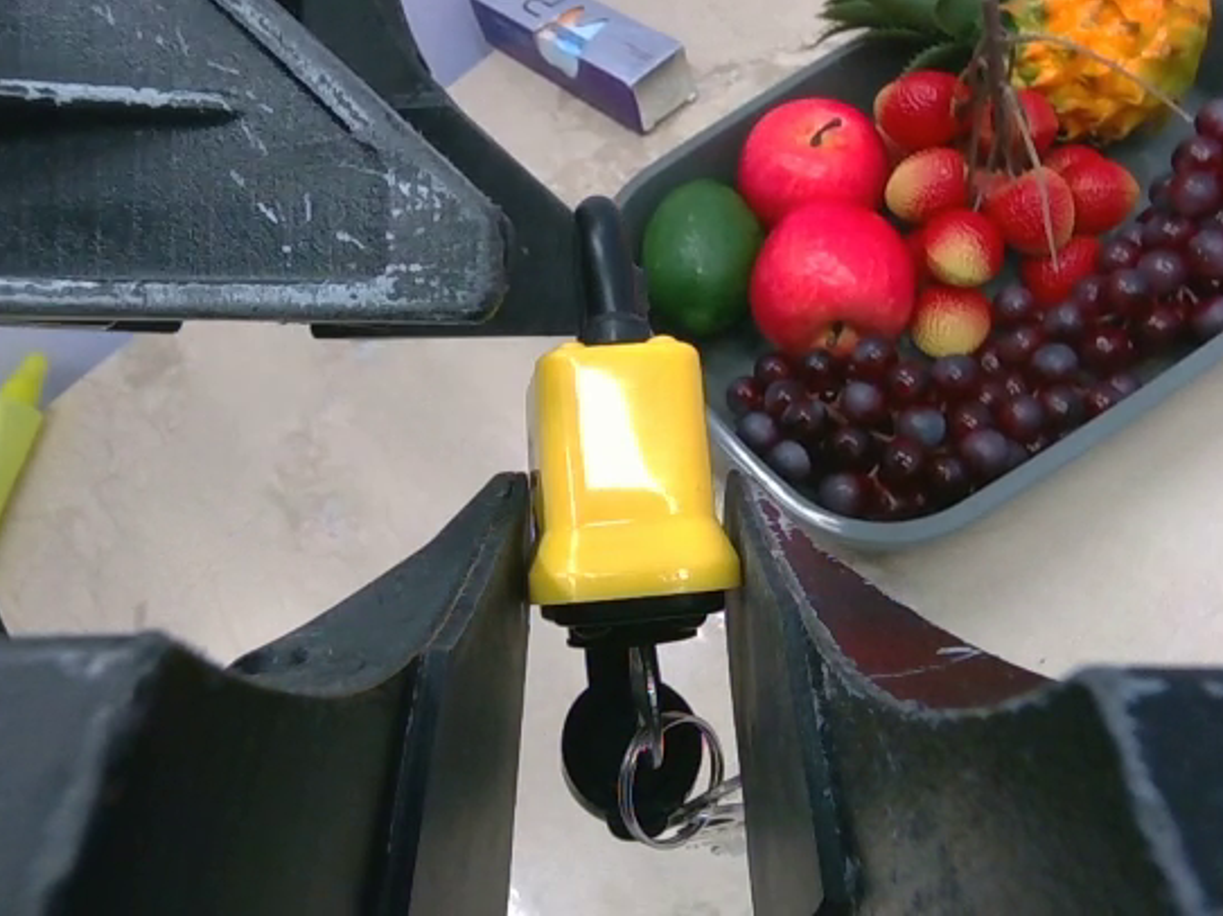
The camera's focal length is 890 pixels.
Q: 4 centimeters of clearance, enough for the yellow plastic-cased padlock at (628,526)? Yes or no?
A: yes
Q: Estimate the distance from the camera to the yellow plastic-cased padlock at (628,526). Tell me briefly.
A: 11.3 centimeters.
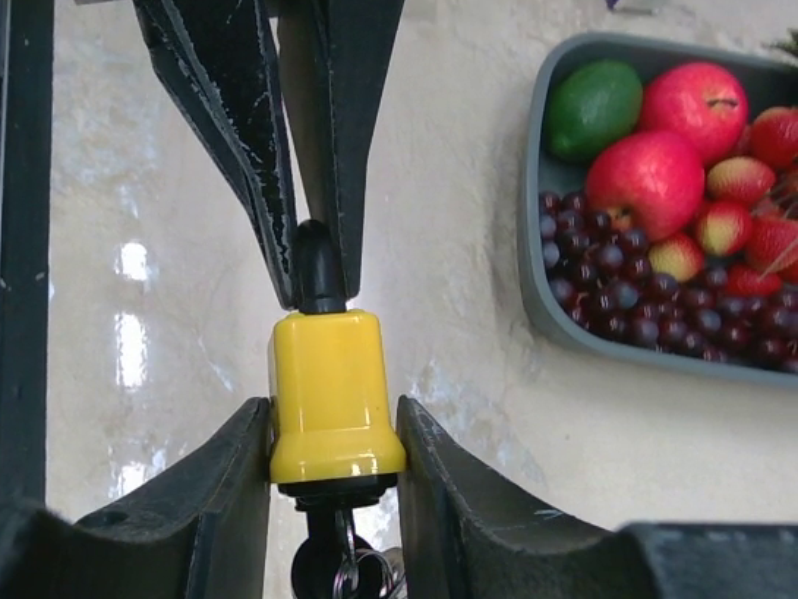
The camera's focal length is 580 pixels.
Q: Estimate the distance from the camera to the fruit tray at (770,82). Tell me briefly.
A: 44.5 centimeters.
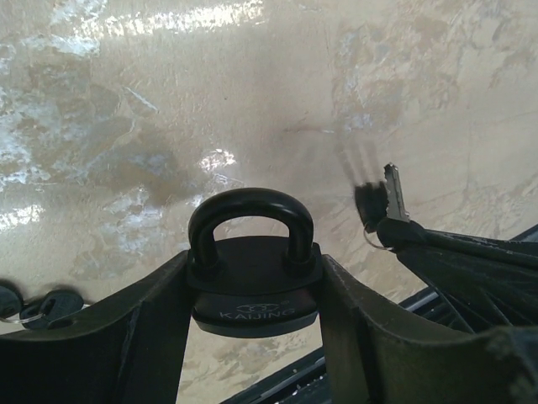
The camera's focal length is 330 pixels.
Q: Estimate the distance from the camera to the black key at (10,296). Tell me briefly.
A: 19.0 centimeters.
